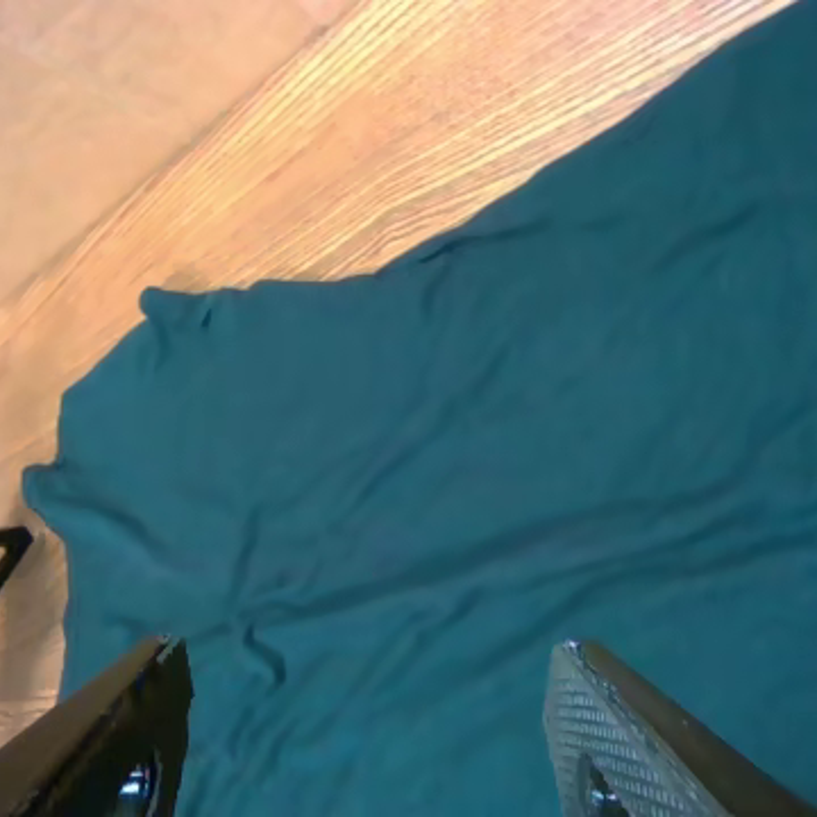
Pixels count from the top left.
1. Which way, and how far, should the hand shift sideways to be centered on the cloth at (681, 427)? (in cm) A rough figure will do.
Right: 13 centimetres
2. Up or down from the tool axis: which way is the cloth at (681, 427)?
Down
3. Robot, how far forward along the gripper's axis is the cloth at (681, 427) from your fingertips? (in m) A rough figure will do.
0.19 metres
